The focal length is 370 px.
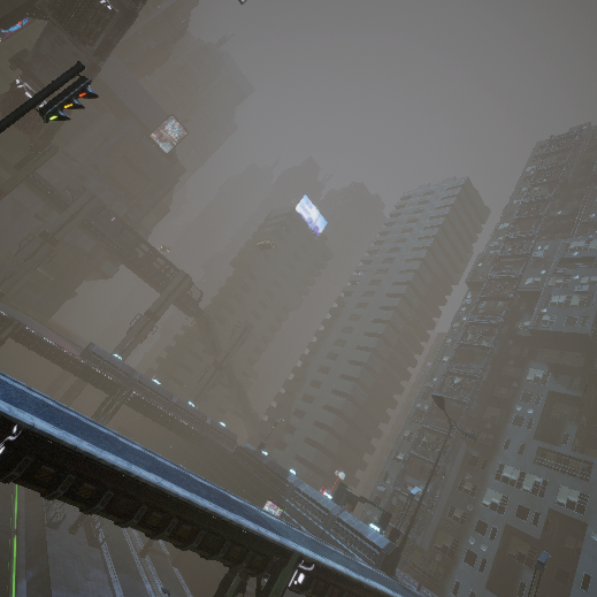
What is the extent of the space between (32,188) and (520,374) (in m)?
67.6

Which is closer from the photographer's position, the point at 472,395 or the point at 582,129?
the point at 472,395

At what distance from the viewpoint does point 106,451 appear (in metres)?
12.0

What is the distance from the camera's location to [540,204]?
56.2 m

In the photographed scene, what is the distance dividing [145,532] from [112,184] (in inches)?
2466

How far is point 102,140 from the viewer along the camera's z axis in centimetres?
6798

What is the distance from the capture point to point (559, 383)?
131 feet

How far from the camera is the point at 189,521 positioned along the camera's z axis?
46.6 feet

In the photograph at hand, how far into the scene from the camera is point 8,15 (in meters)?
32.5

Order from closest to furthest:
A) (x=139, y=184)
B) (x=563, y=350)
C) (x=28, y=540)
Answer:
(x=28, y=540) → (x=563, y=350) → (x=139, y=184)

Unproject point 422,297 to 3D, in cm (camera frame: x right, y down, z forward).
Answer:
(2401, -7, 7033)

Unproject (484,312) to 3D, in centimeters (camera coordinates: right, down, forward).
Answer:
(2612, 203, 5080)

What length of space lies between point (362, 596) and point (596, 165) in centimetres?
6608

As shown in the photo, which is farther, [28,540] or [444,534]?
[444,534]

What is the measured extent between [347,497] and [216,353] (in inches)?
1499

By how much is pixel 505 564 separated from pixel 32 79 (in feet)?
218

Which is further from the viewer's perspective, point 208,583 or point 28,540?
point 208,583

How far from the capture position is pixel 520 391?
138 feet

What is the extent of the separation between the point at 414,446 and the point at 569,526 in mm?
15886

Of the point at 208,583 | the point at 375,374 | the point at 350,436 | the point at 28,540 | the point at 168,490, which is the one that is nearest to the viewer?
the point at 168,490

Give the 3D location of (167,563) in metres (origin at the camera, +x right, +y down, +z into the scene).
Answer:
(-13.79, 28.00, 38.41)

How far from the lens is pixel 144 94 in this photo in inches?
2800

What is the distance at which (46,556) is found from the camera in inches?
1098
